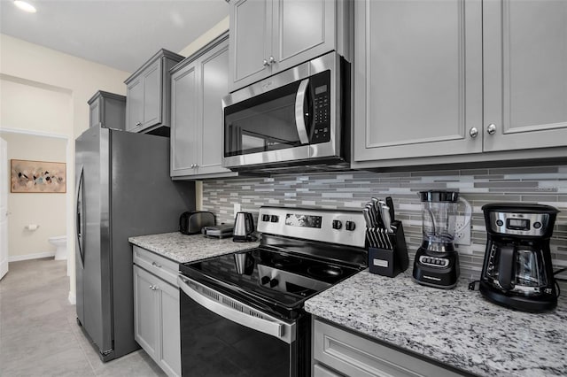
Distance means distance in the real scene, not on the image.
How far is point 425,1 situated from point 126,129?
2.98 m

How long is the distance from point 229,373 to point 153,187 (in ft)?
5.39

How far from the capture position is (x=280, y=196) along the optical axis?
1.91m

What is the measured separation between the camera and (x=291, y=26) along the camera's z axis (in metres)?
1.30

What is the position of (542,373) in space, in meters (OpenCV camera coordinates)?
(0.54, 0.38, 0.56)

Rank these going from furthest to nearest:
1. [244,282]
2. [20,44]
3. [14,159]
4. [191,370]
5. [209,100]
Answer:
[14,159], [20,44], [209,100], [191,370], [244,282]

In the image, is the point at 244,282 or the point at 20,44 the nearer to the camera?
the point at 244,282

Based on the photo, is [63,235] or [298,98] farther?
[63,235]

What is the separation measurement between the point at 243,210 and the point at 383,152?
1.38 meters

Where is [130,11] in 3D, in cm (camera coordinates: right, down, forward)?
(-129, -151, 229)

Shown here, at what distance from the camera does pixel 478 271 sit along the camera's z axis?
44.6 inches

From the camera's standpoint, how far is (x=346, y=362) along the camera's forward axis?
824mm

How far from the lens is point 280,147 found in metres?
1.35

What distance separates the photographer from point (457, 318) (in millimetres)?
789

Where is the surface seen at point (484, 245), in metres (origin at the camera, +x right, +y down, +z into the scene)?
(0.83, 0.24, 1.12)

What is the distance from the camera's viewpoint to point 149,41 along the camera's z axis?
2766mm

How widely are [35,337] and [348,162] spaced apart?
300 cm

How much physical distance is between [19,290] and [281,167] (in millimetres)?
4071

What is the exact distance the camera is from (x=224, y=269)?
1335mm

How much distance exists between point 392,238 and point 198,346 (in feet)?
3.49

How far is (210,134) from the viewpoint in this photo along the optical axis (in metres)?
1.96

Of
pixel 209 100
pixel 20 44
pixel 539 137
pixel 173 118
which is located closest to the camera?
pixel 539 137

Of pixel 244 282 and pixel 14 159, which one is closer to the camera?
pixel 244 282
